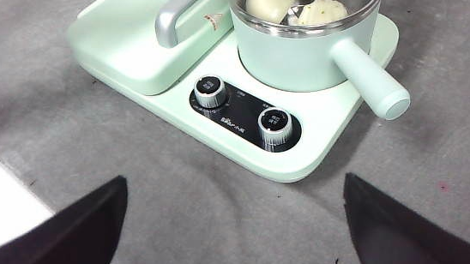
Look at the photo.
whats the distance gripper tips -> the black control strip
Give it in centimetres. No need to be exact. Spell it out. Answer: twenty-eight centimetres
